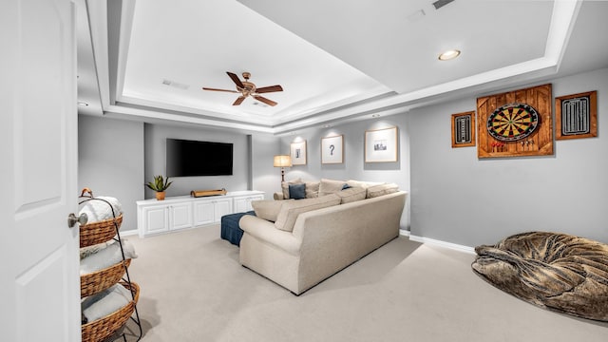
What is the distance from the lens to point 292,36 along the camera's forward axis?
7.98 ft

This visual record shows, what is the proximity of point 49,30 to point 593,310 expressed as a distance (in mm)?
3854

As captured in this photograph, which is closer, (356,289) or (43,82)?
(43,82)

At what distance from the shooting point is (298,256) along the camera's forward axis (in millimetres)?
2162

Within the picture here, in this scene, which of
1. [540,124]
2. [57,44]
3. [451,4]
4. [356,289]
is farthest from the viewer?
[540,124]

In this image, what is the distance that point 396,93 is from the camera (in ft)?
12.1

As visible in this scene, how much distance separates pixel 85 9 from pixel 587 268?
442cm

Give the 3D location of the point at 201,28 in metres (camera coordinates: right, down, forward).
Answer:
(-1.00, -1.41, 2.26)

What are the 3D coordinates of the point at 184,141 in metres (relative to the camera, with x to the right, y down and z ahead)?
(-2.62, -0.66, 5.05)

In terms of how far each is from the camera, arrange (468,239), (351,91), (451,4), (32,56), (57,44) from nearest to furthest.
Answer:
(32,56) < (57,44) < (451,4) < (468,239) < (351,91)

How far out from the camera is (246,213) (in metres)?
3.95

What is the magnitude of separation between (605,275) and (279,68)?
12.7ft

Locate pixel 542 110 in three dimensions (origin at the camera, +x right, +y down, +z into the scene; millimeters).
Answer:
(2893, -730, 2779)

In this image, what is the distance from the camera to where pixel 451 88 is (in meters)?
3.22

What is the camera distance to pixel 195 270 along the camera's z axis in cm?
277

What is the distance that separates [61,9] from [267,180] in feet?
19.0

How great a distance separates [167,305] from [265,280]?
916 mm

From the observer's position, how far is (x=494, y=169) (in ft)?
10.2

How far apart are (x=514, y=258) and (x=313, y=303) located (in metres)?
2.18

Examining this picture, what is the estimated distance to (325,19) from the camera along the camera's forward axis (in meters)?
1.81

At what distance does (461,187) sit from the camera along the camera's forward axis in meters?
3.39

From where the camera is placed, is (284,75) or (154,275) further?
(284,75)

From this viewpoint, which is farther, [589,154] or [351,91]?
[351,91]
